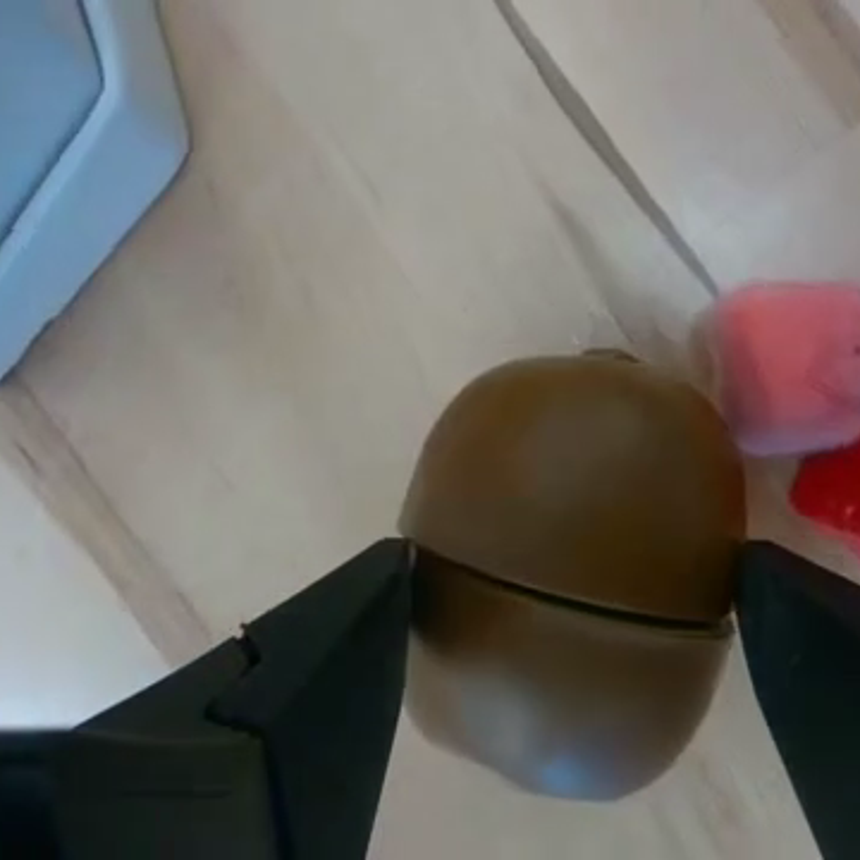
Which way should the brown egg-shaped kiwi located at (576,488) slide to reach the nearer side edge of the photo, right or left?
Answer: right
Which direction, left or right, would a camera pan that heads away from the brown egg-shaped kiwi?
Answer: left
